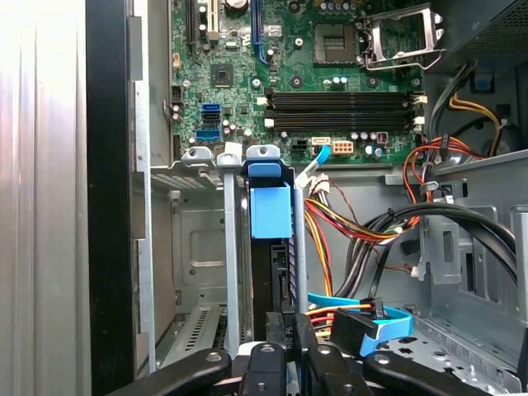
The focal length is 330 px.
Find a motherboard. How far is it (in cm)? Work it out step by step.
Pixel: (272, 72)
Opposite edges: (172, 82), (421, 82)
Size in pixels = 421 - 172 = 249 px
Physical size ~ 25.0 cm
Distance = focal length * physical size / size in pixels = 330 * 25.0 / 249 = 33.1 cm
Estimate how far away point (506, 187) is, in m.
0.23
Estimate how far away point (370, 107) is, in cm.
32.1
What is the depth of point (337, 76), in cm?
32.7
